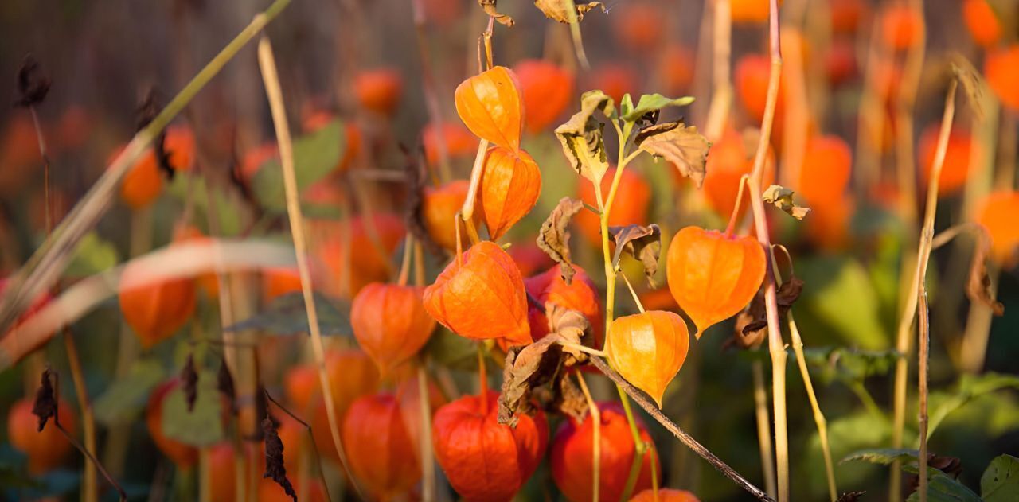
**Guess how far the thin dry stalk seen at [298, 239] is from the lens. Reply in plain English.**
It's 79.2 cm away.

**Does a 3.6 cm opening suffice to grasp the orange physalis lantern seen at [481, 295] across its width? Answer yes or no.**
No

**I'm about to grab the thin dry stalk seen at [298, 239]. How wide is it? Reply in plain English.**
0.5 cm, roughly.

**will need to grip the papery orange husk seen at [713, 274], how wide is it
Reply in plain English.**
4.6 cm or so.

**Distance of the orange physalis lantern seen at [481, 295] from the lens? Reply in plain English.**
I'd say 64.4 cm.

